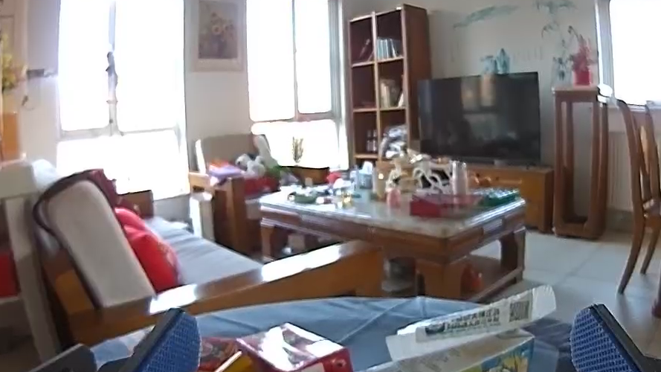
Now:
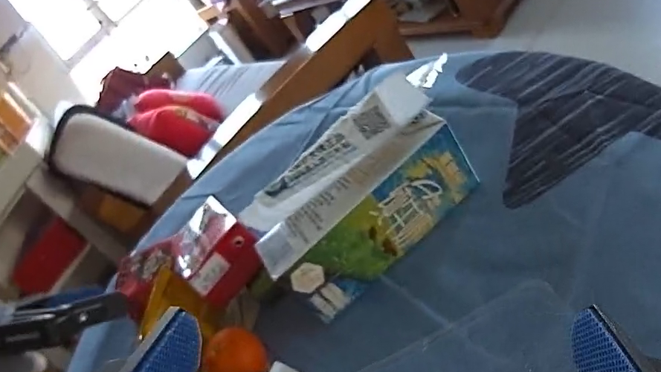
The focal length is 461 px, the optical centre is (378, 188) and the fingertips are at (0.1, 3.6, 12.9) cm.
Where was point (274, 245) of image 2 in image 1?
out of view
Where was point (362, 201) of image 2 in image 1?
[473, 366]
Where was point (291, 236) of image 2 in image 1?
out of view
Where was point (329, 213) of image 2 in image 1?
[446, 367]
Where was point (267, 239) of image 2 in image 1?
[380, 369]
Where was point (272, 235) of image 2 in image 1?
[385, 368]
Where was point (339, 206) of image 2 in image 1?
[454, 364]
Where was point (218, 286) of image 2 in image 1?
out of view
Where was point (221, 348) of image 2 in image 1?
out of view
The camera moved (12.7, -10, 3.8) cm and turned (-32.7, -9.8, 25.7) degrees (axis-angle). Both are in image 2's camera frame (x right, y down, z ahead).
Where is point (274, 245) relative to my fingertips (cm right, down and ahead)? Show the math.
In image 1: out of view, so can't triangulate
Depth by eye ≈ 24.5 cm
Right of the camera ≈ -5.7 cm
Down from the camera ≈ 3.1 cm
Offset = (right, down, depth) − fingertips = (-5.7, 3.1, 24.5) − (0.1, 3.6, 12.9) = (-5.8, -0.5, 11.6) cm
Is that point where the fingertips would close? no
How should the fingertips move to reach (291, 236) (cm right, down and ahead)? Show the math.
In image 1: out of view, so can't triangulate
Depth by eye ≈ 24.1 cm
Right of the camera ≈ -4.7 cm
Down from the camera ≈ 2.5 cm
Offset = (right, down, depth) − fingertips = (-4.7, 2.5, 24.1) − (0.1, 3.6, 12.9) = (-4.8, -1.1, 11.2) cm
Is that point where the fingertips would close? no
